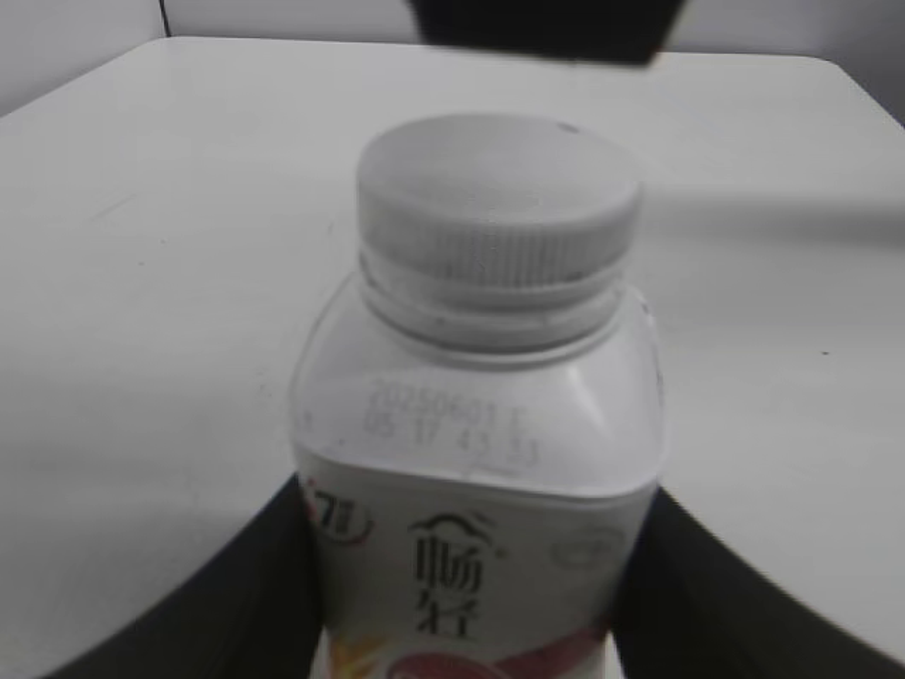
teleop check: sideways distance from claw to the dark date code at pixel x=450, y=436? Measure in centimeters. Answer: left 0.3cm
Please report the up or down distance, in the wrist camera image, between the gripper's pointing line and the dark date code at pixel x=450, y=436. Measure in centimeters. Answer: up 3.0cm
